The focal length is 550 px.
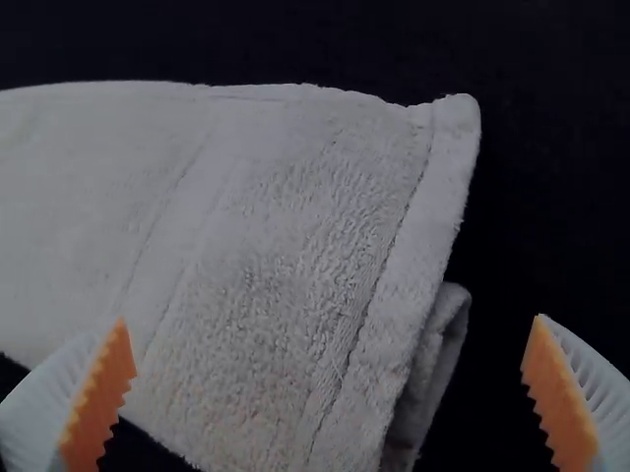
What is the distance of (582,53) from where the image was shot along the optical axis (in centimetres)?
15.3

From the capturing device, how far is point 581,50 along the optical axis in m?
0.153

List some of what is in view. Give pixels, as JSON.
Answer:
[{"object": "towel", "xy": [284, 256]}]
